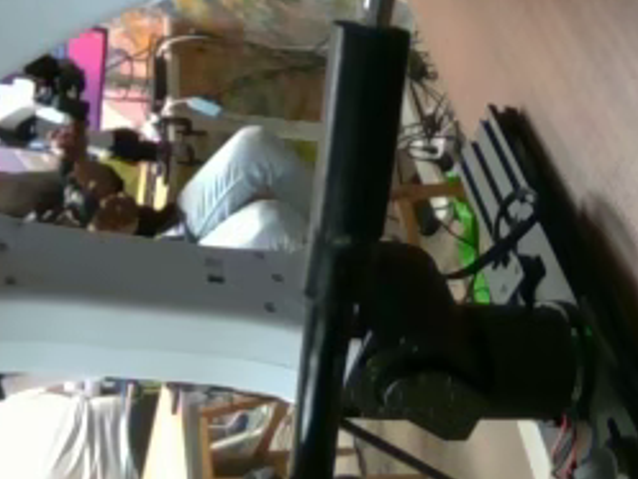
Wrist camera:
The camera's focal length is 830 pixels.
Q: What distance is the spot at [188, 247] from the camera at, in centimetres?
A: Estimated at 39.4cm.
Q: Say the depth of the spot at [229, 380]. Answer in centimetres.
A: I'd say 39.2cm.
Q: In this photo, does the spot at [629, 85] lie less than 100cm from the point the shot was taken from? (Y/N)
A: Y
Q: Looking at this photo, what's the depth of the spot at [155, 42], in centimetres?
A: Around 288.5cm.
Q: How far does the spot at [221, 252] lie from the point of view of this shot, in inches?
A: The depth is 15.8in.
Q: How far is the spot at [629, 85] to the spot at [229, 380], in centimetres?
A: Close to 28.2cm.
